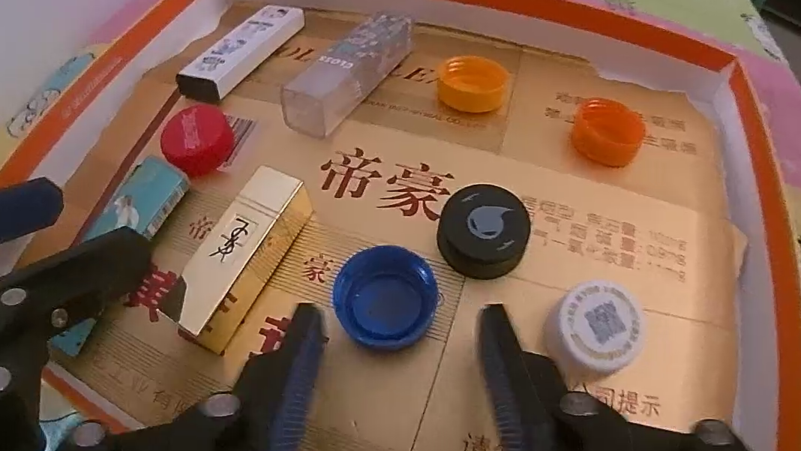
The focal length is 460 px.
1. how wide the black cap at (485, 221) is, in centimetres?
Just about 2.8 cm.
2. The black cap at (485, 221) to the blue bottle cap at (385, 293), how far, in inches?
Close to 1.5 in.
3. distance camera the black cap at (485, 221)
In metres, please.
Somewhere near 0.143 m.
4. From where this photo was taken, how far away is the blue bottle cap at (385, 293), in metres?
Looks like 0.136 m.
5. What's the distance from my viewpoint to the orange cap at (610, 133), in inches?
That's 6.9 in.
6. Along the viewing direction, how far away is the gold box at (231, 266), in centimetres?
Looks like 12.9 cm.
